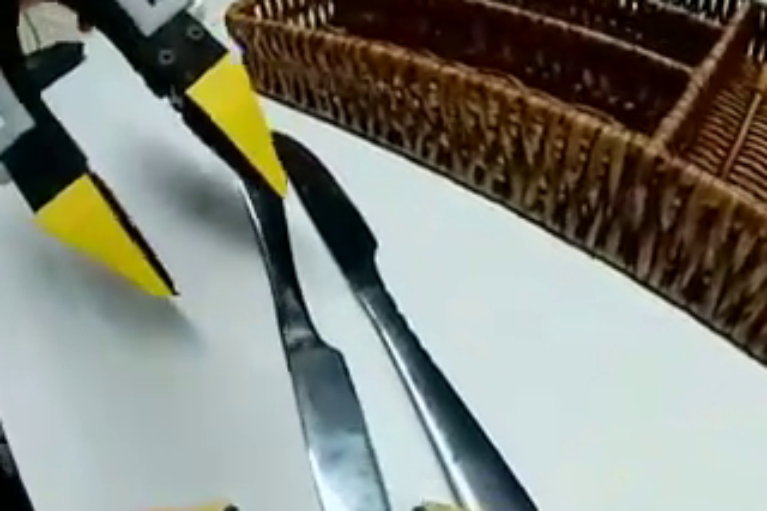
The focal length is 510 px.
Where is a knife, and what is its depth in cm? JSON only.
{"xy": [348, 478], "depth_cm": 14.0}
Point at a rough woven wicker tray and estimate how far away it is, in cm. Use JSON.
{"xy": [684, 130], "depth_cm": 14.9}
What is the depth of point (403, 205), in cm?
20.5
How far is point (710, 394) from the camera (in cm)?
12.4
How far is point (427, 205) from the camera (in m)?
0.202
